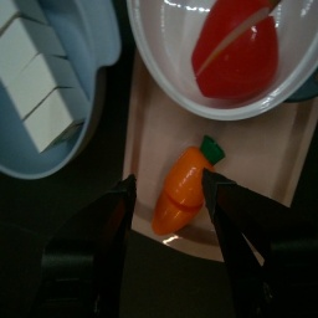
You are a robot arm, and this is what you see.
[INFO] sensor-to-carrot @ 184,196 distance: 0.16 m
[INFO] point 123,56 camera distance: 0.18 m
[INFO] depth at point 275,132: 0.17 m
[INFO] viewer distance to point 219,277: 0.21 m
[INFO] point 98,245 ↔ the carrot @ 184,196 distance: 0.10 m
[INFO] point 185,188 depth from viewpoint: 0.16 m
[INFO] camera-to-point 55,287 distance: 0.07 m
